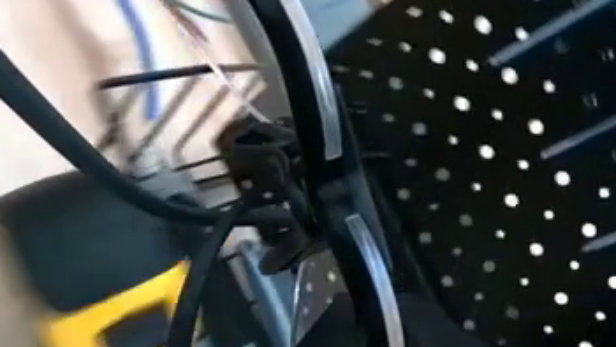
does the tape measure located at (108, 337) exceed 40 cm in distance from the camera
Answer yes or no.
no
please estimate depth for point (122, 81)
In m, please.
Point (122, 81) has a depth from the camera of 0.384 m.
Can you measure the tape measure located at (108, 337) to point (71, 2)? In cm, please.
A string stretched from the tape measure located at (108, 337) to point (71, 2) would measure 27.5 cm.
